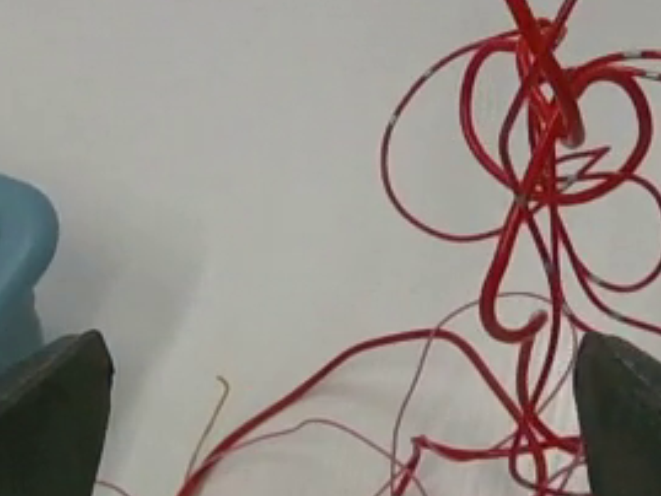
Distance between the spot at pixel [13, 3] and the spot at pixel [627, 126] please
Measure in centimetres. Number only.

36

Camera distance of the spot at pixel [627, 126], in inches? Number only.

16

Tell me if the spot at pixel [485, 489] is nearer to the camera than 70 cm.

Yes.

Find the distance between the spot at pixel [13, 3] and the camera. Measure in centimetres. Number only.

57

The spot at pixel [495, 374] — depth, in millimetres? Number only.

357

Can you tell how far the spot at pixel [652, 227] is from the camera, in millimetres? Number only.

377

